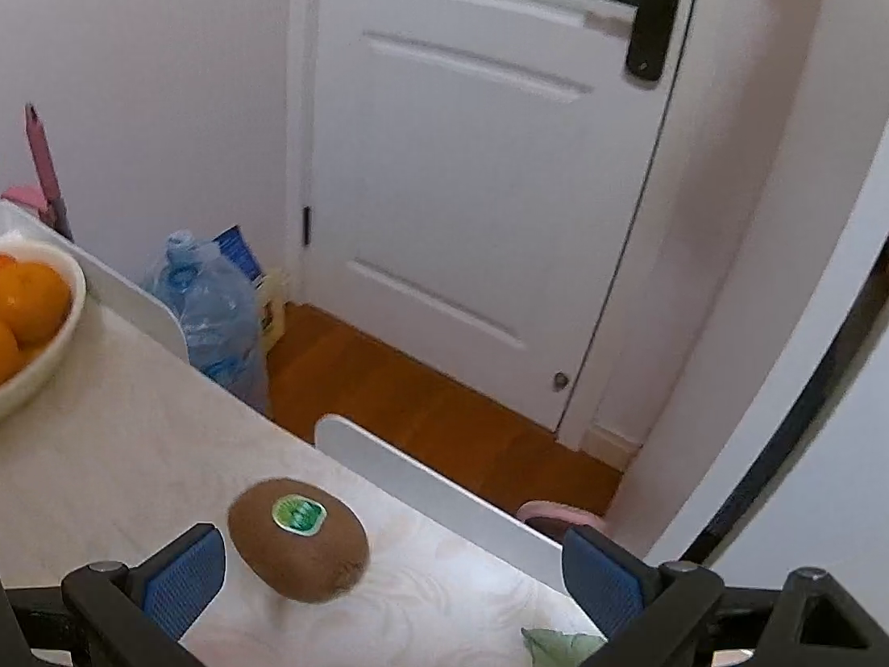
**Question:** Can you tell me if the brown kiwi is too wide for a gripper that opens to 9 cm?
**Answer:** Nope.

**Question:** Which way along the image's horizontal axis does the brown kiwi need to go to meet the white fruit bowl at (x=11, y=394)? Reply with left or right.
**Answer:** Left.

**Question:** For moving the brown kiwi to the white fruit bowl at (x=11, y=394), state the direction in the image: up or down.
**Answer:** Up.

